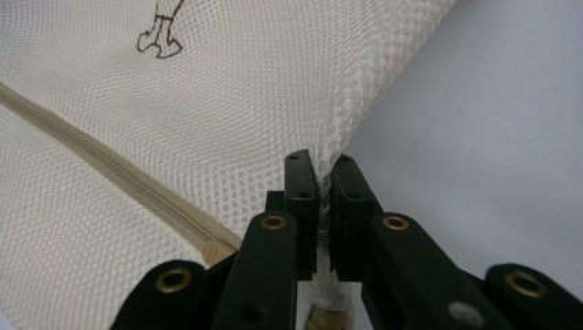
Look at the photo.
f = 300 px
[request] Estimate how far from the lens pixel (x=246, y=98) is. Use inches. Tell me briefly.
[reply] The z-distance from the camera to pixel (x=246, y=98) is 7.0 inches.
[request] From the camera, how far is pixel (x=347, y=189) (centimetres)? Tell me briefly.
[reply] Pixel (x=347, y=189) has a depth from the camera of 8.2 centimetres.
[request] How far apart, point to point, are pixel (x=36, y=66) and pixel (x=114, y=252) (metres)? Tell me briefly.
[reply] A string stretched from pixel (x=36, y=66) to pixel (x=114, y=252) would measure 0.195 metres.
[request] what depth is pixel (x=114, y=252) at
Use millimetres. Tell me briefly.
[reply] Looking through the camera, pixel (x=114, y=252) is about 139 millimetres away.
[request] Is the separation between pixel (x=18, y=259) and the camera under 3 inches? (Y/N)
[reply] N
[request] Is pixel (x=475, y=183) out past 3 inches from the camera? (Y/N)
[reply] Y
